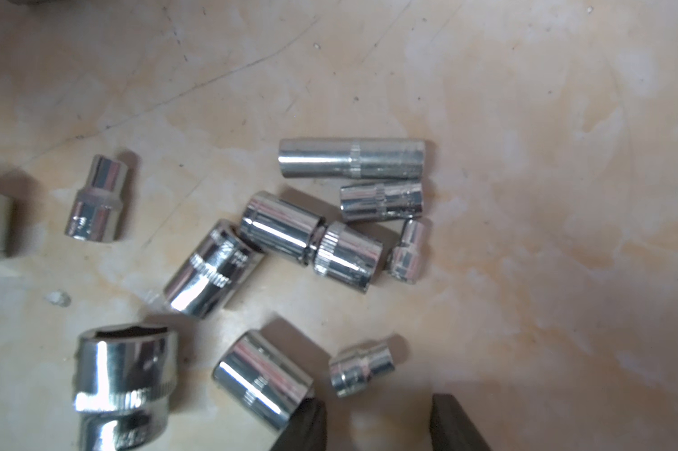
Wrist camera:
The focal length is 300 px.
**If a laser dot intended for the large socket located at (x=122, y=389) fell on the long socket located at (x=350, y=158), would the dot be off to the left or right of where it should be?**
right

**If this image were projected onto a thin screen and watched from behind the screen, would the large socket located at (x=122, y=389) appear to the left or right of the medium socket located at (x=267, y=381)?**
right

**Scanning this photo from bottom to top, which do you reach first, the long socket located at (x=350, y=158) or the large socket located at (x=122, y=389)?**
the large socket

